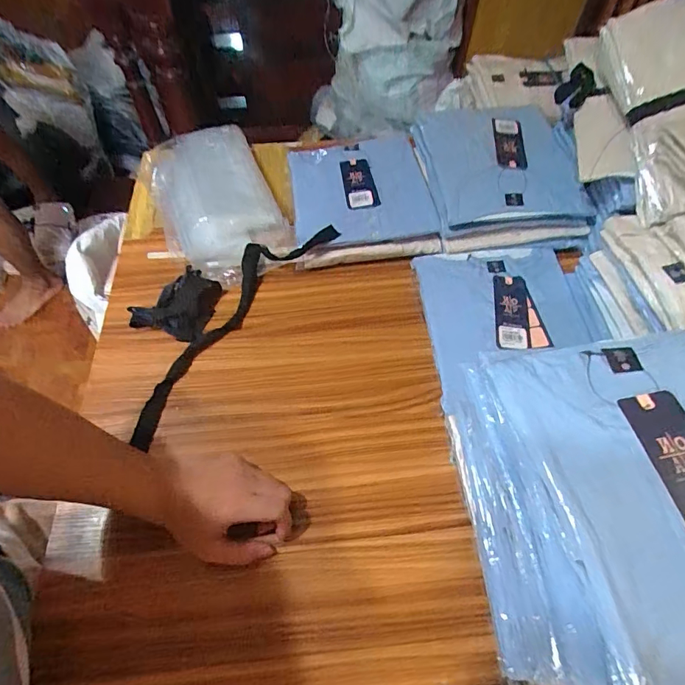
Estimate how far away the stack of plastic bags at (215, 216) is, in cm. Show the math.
Endpoints: (166, 142), (239, 282)
Real size ≈ 25.0 cm
Size in pixels = √((239 − 166)² + (282 − 142)²) = 158 px
Focal length ≈ 450 px
Distance = focal length × real size / size in pixels = 450 × 25.0 / 158 = 71.2 cm
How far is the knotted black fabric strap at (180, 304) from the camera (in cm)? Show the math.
Endpoints: (135, 329), (208, 278)
Real size ≈ 12.2 cm
Size in pixels = √((208 − 135)² + (329 − 278)²) = 89 px
Distance = focal length × real size / size in pixels = 450 × 12.2 / 89 = 61.7 cm
